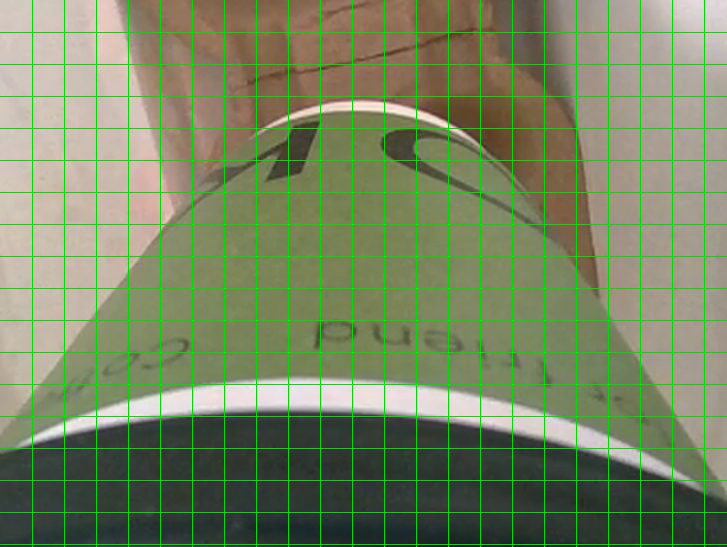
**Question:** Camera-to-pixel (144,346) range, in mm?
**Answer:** about 70 mm

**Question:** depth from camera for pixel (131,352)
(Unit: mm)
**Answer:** about 70 mm

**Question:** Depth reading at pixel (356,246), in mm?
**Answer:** about 80 mm

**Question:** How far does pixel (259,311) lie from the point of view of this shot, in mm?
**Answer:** about 69 mm

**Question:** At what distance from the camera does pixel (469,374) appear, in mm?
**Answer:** about 61 mm

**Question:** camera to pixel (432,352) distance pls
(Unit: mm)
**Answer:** about 63 mm

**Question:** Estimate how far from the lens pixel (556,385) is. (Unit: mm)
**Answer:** about 65 mm

